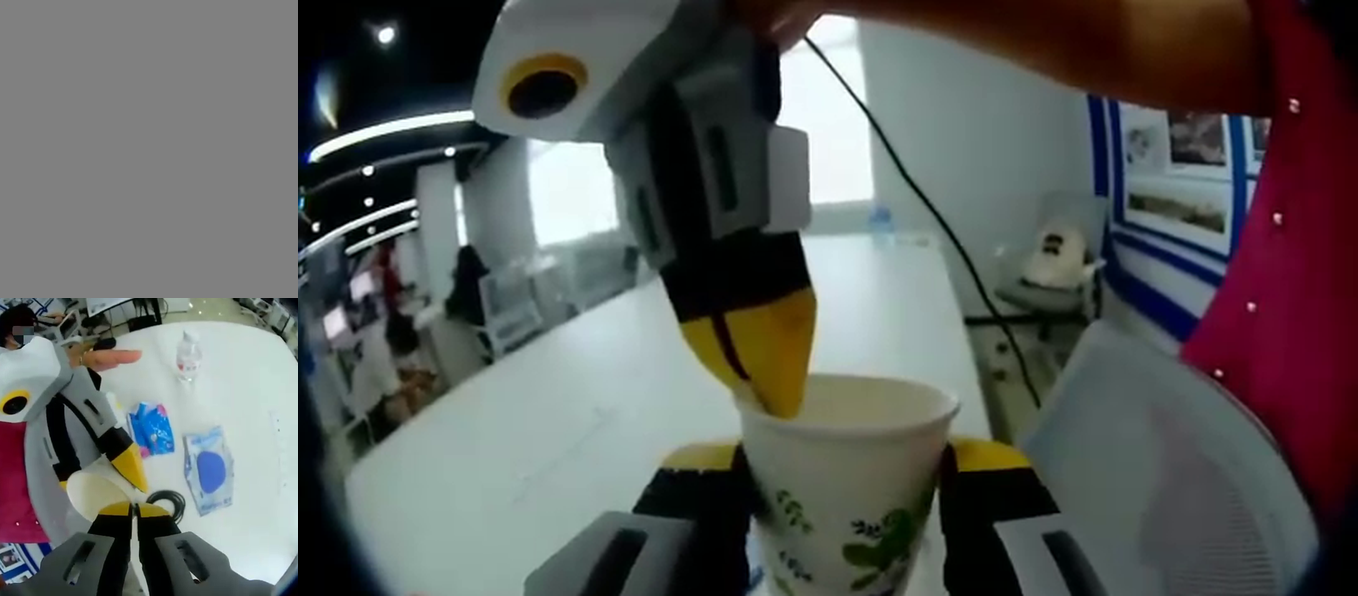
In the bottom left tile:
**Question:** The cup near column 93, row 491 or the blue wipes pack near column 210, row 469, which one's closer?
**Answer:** cup

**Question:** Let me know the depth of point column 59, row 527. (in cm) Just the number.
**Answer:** 26.5

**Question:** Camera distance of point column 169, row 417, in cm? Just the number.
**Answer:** 34.3

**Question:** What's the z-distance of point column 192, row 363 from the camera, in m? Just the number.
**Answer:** 0.238

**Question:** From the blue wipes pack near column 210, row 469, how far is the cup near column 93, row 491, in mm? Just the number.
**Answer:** 292

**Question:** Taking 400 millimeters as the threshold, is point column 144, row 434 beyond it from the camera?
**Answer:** No

